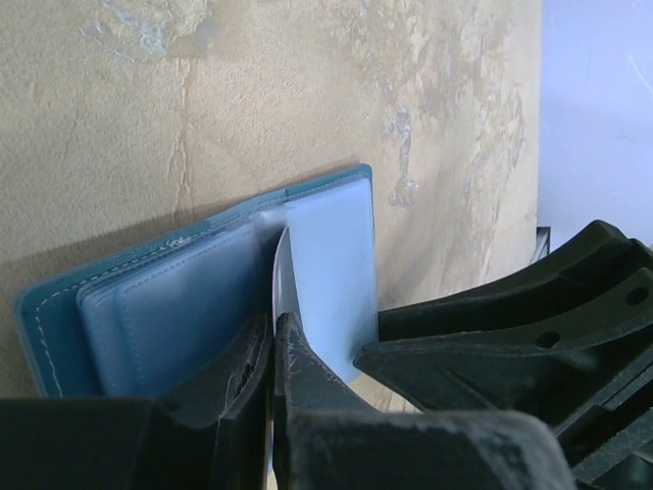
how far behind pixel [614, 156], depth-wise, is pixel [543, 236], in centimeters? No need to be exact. Relative to pixel [614, 156], pixel [543, 236] is further back by 10 cm.
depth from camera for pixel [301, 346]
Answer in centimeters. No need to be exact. Seen from the camera, pixel [301, 346] lies at a depth of 11 cm.
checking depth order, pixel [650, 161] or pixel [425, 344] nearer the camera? Between pixel [650, 161] and pixel [425, 344], the lens is nearest to pixel [425, 344].
